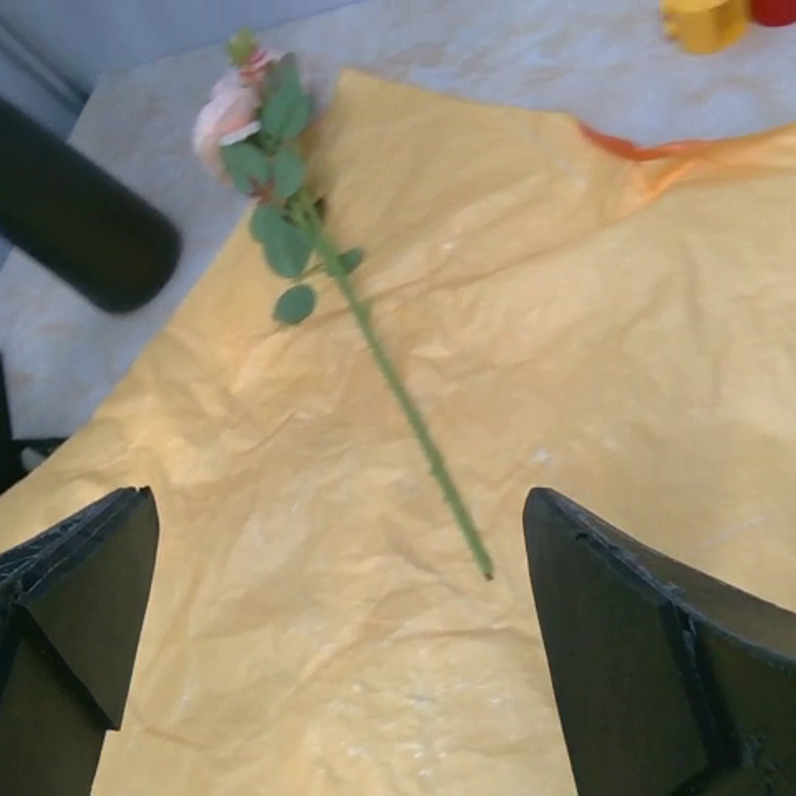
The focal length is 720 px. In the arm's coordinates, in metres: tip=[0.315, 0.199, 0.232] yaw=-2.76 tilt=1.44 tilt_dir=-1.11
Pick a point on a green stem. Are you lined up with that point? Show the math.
Green stem: pixel (325, 249)
Where the gripper would land if lowered vertically: (591, 673)
Gap right in the image ≈ -0.122 m
Gap up in the image ≈ 0.277 m
Image right, in the arm's axes = (cos(yaw), sin(yaw)) = (cos(-2.76), sin(-2.76)) = (-0.928, -0.372)
Image up, in the arm's axes = (-sin(yaw), cos(yaw)) = (0.372, -0.928)
Move = gap right × image right + gap up × image up = -0.122 × (-0.928, -0.372) + 0.277 × (0.372, -0.928) = (0.216, -0.212) m
Goal = tip + move = (0.315, 0.199) + (0.216, -0.212) = (0.531, -0.013) m
Length of the move = √(0.216² + (-0.212)²) = 0.303 m
Lined up (within 0.02 m)? 0.303 ≥ 0.02, so no
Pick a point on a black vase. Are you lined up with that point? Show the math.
Black vase: pixel (38, 191)
Where the gripper would land if lowered vertically: (591, 673)
Gap right in the image ≈ -0.292 m
Gap up in the image ≈ 0.325 m
Image right, in the arm's axes = (cos(yaw), sin(yaw)) = (cos(-2.76), sin(-2.76)) = (-0.928, -0.372)
Image up, in the arm's axes = (-sin(yaw), cos(yaw)) = (0.372, -0.928)
Move = gap right × image right + gap up × image up = -0.292 × (-0.928, -0.372) + 0.325 × (0.372, -0.928) = (0.392, -0.193) m
Goal = tip + move = (0.315, 0.199) + (0.392, -0.193) = (0.707, 0.006) m
Length of the move = √(0.392² + (-0.193)²) = 0.437 m
Lined up (within 0.02 m)? 0.437 ≥ 0.02, so no
